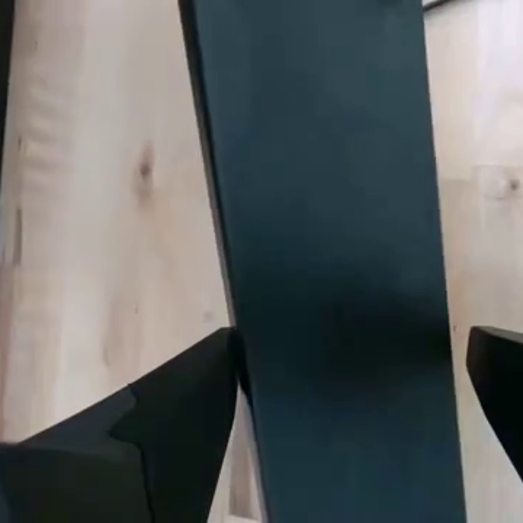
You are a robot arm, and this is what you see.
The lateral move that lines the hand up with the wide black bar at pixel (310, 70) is 0.4 inches to the left.
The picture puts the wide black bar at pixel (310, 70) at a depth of 3.6 inches.
